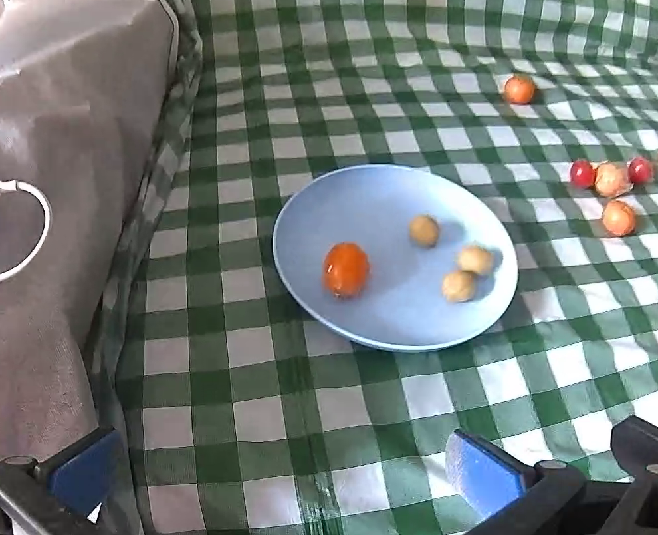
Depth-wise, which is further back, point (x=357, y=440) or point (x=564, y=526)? Point (x=357, y=440), I'd say.
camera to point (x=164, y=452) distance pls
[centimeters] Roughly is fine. I'd say 29 cm.
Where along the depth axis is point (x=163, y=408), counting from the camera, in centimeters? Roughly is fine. Close to 31 cm.
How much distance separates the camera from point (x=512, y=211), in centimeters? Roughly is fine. Around 46 cm.
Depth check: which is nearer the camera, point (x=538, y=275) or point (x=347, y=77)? Should be point (x=538, y=275).
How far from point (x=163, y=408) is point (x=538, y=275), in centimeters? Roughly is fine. About 32 cm, straight-line.
